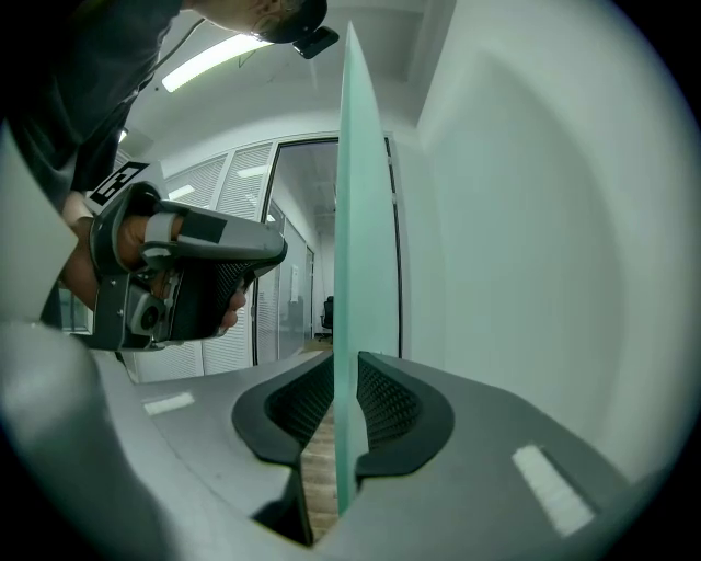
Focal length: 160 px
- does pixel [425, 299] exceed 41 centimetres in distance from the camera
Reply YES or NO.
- YES
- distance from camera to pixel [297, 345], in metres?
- Approximately 2.707 metres.
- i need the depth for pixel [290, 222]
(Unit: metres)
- Estimated at 2.532 metres.
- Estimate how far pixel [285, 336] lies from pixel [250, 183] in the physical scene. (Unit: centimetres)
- About 200.3 centimetres.
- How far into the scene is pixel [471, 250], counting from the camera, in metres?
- 0.604 metres, roughly.
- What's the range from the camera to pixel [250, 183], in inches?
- I'd estimate 39.1 inches.
